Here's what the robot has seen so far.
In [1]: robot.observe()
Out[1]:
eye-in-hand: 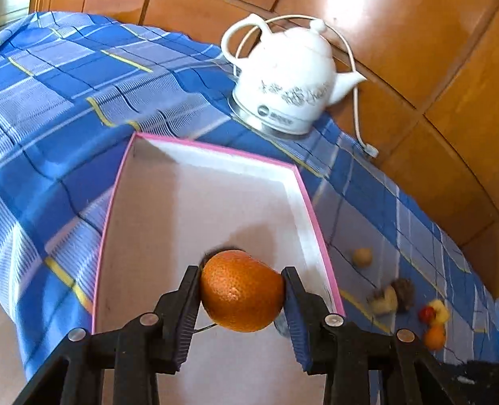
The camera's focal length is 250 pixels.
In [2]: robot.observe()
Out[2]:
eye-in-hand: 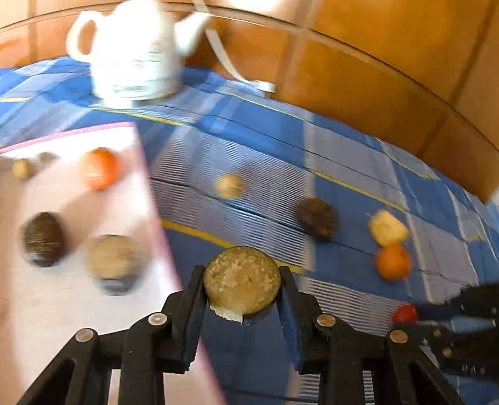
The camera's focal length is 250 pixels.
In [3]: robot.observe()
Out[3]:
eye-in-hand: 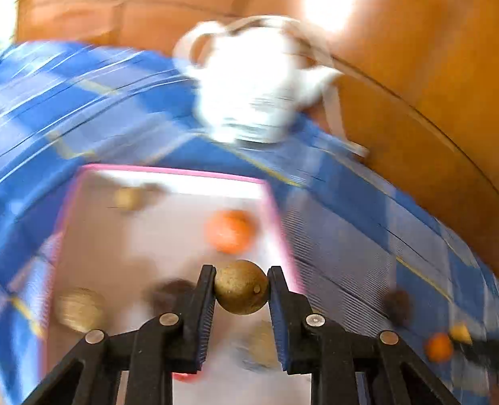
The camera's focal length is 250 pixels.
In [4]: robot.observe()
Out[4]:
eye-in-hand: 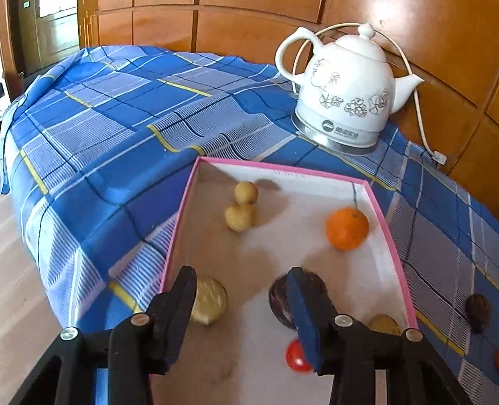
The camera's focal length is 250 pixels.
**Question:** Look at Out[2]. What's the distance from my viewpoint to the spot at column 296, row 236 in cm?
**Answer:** Roughly 23.5 centimeters.

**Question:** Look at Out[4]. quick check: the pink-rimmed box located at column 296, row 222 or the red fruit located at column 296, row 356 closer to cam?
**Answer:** It looks like the red fruit is nearer.

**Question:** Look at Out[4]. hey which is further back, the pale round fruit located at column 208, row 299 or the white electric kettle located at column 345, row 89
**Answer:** The white electric kettle sits farther back.

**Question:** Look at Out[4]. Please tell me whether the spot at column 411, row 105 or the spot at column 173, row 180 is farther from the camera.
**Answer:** The spot at column 411, row 105 is further away.

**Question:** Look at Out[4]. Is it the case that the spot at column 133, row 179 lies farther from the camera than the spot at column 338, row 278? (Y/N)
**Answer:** Y.

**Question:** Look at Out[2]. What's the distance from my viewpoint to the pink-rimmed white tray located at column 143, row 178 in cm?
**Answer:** About 19.2 centimeters.

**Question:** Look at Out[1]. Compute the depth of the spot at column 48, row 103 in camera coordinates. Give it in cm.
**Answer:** I'd estimate 23.4 centimeters.

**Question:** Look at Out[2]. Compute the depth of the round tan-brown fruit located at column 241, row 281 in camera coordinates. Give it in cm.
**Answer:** 9.8 centimeters or so.

